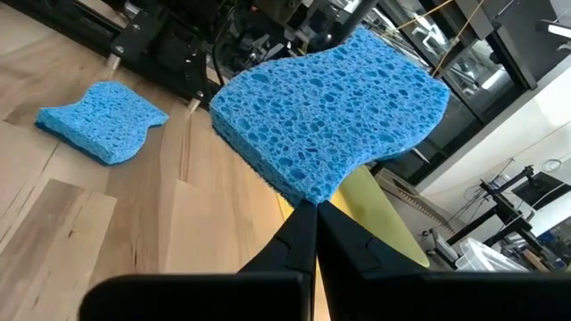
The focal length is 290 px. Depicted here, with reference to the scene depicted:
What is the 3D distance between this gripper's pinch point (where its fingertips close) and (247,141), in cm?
3.7

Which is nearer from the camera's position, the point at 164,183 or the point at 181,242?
the point at 181,242

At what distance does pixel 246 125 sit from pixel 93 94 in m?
0.232

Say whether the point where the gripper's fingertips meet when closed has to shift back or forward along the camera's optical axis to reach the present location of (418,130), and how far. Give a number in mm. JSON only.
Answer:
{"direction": "forward", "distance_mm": 21}

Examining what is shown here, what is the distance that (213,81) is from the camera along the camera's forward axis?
1.541 ft

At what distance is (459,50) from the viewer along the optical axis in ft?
12.384

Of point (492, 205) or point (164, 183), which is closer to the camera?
point (164, 183)

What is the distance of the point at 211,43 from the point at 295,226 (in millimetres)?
373

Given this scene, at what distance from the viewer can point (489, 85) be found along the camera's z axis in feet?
14.031

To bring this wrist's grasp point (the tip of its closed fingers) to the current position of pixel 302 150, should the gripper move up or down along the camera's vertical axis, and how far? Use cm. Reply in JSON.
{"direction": "up", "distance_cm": 2.2}

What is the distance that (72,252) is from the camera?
0.576ft

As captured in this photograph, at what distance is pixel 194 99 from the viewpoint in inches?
15.61

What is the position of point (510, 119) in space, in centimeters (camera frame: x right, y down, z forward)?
(318.6, -59.6, 415.6)

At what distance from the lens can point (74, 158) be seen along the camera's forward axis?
22.4 centimetres

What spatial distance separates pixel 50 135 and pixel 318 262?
9.64 inches

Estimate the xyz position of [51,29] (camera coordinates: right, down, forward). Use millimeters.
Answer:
(-273, -148, 325)

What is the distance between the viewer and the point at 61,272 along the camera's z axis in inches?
6.49

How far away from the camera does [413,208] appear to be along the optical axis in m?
4.124

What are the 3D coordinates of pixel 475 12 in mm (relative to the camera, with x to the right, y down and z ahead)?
(2183, -1742, 3382)

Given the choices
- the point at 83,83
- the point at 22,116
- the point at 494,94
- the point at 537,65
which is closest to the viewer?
the point at 22,116

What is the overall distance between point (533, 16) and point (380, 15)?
75.55 inches

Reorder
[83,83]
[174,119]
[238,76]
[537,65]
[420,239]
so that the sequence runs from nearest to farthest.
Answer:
[238,76]
[83,83]
[174,119]
[420,239]
[537,65]

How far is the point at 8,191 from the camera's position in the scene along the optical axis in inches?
6.99

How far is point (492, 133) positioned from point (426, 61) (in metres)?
1.661

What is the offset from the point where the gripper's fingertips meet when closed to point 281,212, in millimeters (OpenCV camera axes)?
(-23, 47, 252)

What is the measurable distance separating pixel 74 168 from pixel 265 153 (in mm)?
190

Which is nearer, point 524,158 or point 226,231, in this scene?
point 226,231
